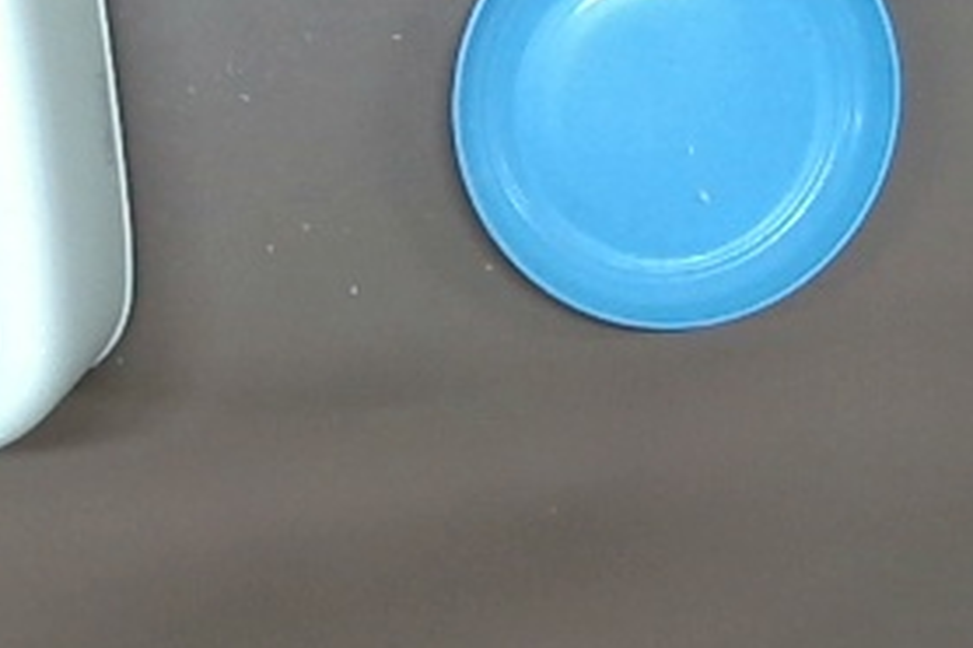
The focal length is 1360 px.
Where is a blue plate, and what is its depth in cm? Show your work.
Pixel: (680, 78)
Edges: (453, 99), (897, 99)
Span in the image = 897 - 453 = 444 px
Real span: about 19.9 cm
Distance = focal length * real span / span in the image = 1360 * 19.9 / 444 = 61.0 cm
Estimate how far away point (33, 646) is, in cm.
65.4
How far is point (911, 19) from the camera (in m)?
0.62
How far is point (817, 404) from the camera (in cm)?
64.9
